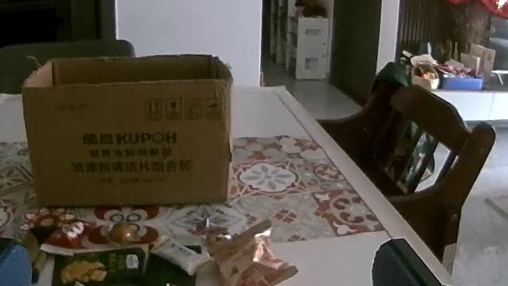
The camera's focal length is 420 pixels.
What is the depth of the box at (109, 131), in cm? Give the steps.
True size ≈ 22.7 cm
Edge pixels: (27, 134), (230, 128)
Size in pixels = √((230 - 27)² + (134 - 128)²) = 203 px
Depth = focal length · true size / size in pixels = 420 · 22.7 / 203 = 47.0 cm
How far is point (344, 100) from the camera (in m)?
3.354
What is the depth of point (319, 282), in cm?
35.7
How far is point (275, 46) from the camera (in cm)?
428.8
